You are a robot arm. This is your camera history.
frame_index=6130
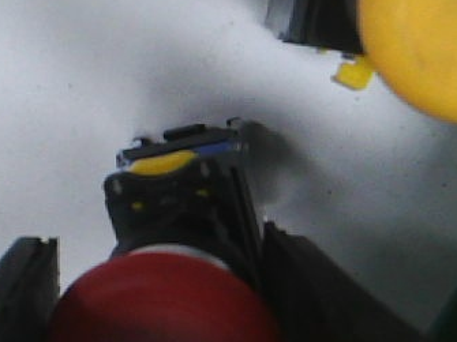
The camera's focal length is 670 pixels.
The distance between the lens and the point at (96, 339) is ten centimetres.
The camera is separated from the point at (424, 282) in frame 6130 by twenty centimetres.
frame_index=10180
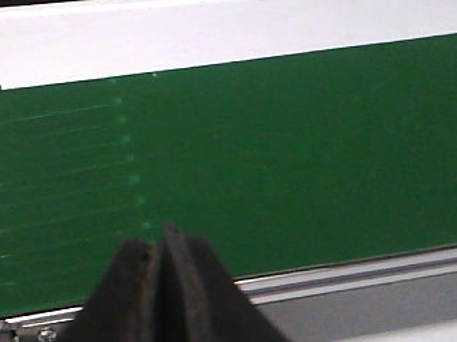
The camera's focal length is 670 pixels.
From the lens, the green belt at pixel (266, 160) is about thirty-six centimetres away.
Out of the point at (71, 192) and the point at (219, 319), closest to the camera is the point at (219, 319).
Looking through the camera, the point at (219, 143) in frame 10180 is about thirty-six centimetres away.
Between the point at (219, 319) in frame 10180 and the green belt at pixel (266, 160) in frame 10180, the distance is twenty-seven centimetres.
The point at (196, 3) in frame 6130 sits sixteen centimetres from the camera.
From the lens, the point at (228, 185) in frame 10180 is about thirty-four centimetres away.
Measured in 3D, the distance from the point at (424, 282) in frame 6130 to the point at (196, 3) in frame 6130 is ten centimetres.
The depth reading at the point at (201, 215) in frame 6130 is fourteen centimetres.
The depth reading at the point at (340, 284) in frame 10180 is thirty-three centimetres.
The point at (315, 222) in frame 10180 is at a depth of thirty-three centimetres.
